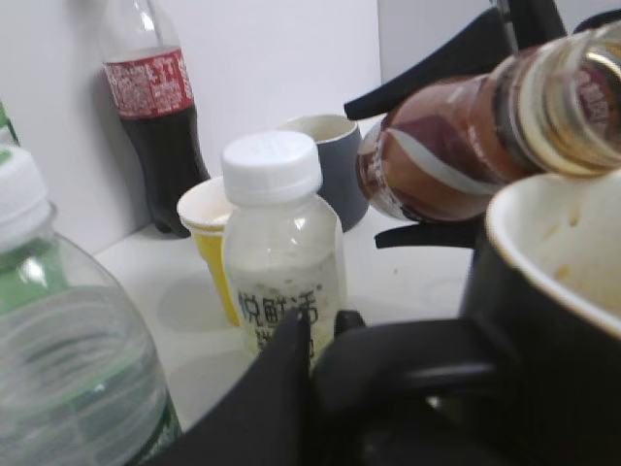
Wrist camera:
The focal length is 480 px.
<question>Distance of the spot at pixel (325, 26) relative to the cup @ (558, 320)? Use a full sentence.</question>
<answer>The direct distance between the cup @ (558, 320) and the spot at pixel (325, 26) works out to 650 mm.</answer>
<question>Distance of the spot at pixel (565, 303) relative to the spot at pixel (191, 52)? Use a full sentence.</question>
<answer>The direct distance between the spot at pixel (191, 52) and the spot at pixel (565, 303) works out to 468 mm.</answer>
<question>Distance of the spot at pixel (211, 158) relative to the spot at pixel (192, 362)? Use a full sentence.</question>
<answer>The direct distance between the spot at pixel (192, 362) and the spot at pixel (211, 158) works out to 282 mm.</answer>
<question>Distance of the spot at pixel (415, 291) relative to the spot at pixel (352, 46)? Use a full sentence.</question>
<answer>The direct distance between the spot at pixel (352, 46) and the spot at pixel (415, 291) works out to 503 mm.</answer>
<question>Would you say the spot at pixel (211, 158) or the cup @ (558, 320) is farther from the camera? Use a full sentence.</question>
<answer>Depth comparison of the spot at pixel (211, 158) and the cup @ (558, 320): the farther is the spot at pixel (211, 158).</answer>
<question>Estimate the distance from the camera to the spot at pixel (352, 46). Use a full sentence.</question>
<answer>The distance between the lens and the spot at pixel (352, 46) is 724 mm.</answer>
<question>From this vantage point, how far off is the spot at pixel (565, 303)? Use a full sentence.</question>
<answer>In this image, the depth of the spot at pixel (565, 303) is roughly 65 mm.</answer>
